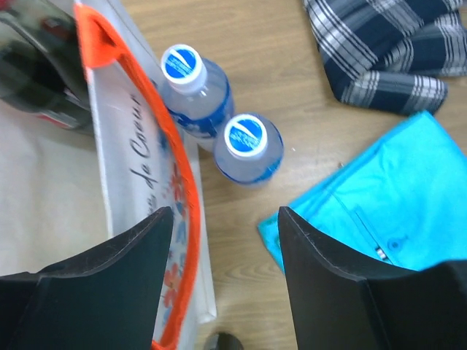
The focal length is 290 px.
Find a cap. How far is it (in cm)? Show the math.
Location: (184, 68)
Endpoints: (172, 46), (195, 91)
Apparent span = sqrt((195 - 172)**2 + (91 - 46)**2) = 51 px
Actual span ~ 3.6 cm
Depth = focal length * actual span / apparent span = 290 * 3.6 / 51 = 20.5 cm
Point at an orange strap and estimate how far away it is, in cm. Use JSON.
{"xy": [103, 47], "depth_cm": 16.7}
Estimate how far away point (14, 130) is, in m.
0.279
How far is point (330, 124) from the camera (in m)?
0.404
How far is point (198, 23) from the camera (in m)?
0.434
